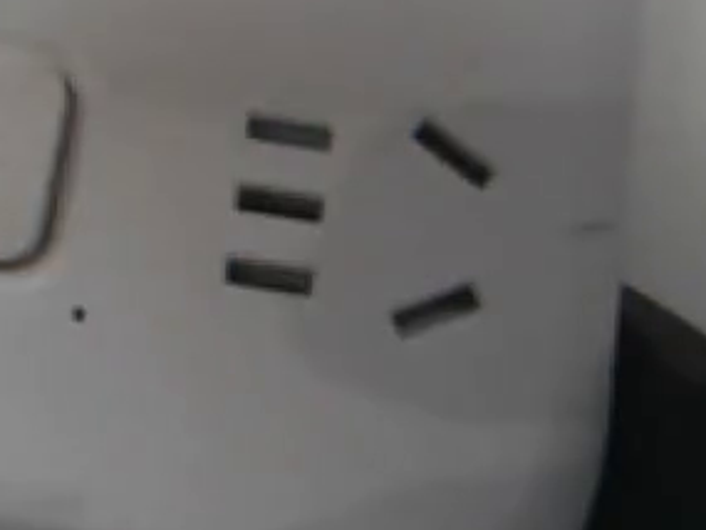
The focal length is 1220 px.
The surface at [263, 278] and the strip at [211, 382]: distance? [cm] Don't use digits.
one centimetre
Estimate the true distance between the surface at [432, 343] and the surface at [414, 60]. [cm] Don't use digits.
two centimetres
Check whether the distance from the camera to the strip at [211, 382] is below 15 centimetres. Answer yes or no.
yes
